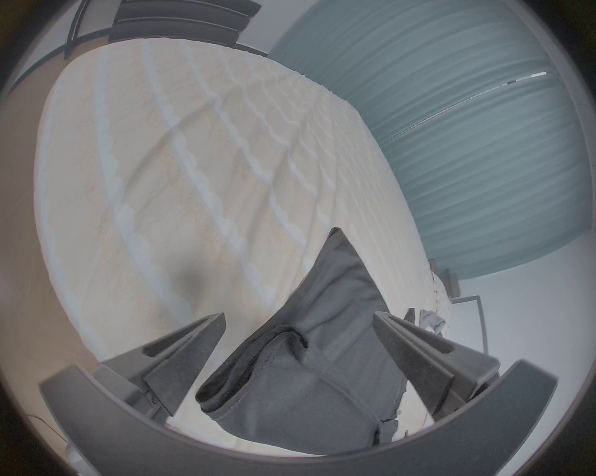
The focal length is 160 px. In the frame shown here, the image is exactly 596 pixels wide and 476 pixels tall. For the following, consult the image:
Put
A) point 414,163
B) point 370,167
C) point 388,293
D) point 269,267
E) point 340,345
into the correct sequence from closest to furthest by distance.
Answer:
point 269,267 → point 340,345 → point 388,293 → point 370,167 → point 414,163

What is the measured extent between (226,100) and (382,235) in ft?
1.57

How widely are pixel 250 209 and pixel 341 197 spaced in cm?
21.0

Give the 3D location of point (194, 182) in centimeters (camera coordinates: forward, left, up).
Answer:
(13.5, 9.9, 5.4)

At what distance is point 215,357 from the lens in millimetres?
107

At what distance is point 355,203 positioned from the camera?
363 millimetres

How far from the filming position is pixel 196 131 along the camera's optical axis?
14.5cm

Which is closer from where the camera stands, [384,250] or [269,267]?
[269,267]

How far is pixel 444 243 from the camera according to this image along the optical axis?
1.30 meters

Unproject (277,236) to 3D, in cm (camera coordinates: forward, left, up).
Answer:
(18.8, 2.3, 0.1)

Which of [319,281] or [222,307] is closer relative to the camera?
[222,307]

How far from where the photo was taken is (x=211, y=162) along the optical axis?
0.499 feet

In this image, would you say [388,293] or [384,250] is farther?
[384,250]

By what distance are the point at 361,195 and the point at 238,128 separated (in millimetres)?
335

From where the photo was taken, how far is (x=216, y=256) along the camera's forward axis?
134 mm

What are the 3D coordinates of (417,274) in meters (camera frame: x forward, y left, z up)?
(0.708, -0.625, -0.192)

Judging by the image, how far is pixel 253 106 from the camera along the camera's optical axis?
0.22 m

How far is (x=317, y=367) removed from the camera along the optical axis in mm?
160

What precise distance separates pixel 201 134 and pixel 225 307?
7.40 inches

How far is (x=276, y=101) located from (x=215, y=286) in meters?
0.35

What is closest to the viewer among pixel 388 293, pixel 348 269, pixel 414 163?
pixel 348 269

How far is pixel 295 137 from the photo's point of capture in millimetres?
270

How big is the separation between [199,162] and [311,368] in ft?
0.85
